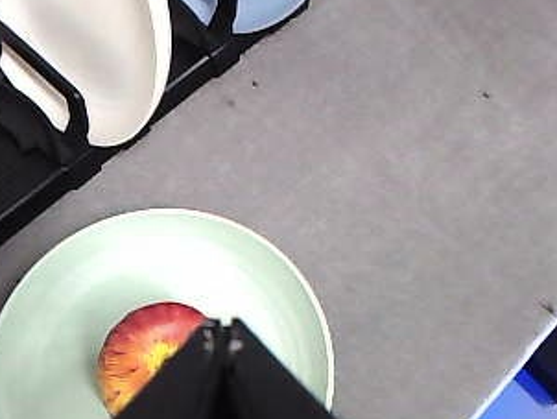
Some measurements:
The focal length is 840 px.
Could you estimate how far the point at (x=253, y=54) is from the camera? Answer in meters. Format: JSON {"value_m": 0.622}
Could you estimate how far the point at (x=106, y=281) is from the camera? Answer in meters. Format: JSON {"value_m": 0.525}
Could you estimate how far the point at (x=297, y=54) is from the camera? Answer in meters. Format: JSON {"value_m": 0.624}
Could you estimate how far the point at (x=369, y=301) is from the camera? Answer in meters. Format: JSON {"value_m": 0.534}
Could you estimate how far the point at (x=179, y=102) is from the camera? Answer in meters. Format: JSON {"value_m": 0.599}
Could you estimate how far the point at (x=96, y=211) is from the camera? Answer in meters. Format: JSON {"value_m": 0.557}
